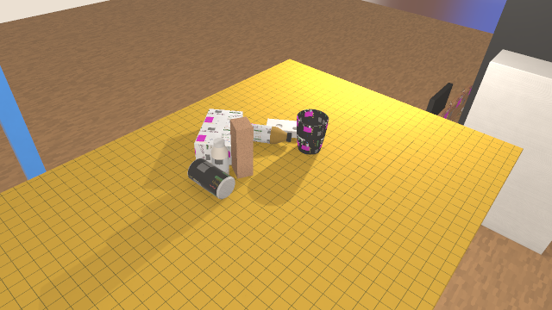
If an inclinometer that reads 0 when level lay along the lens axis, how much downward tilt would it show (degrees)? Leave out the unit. 38
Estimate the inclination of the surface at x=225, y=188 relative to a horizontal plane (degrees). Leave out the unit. 89
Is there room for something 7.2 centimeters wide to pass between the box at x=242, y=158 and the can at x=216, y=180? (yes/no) no
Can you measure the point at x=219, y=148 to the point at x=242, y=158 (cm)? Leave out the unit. 6.9
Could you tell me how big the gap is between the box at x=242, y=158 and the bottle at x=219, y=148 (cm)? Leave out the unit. 1.4
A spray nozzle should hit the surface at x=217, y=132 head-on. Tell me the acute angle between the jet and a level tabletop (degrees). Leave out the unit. 90
